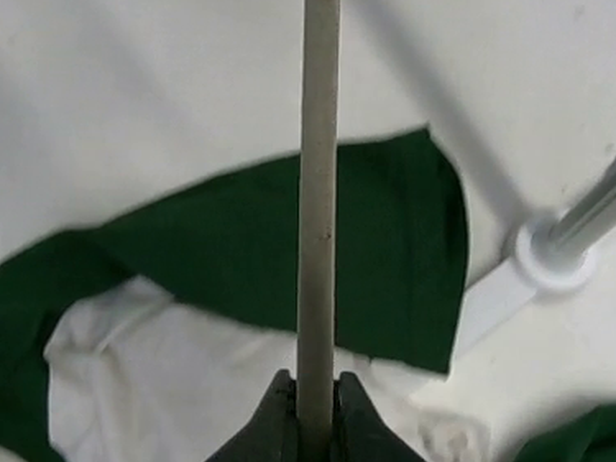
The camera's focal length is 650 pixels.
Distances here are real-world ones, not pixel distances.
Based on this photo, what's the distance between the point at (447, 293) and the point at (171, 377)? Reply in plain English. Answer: It's about 17.5 centimetres.
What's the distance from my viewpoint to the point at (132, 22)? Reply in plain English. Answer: The camera is 48.2 centimetres from the point at (132, 22).
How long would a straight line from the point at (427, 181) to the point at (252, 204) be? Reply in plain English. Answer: I'd say 11.6 centimetres.
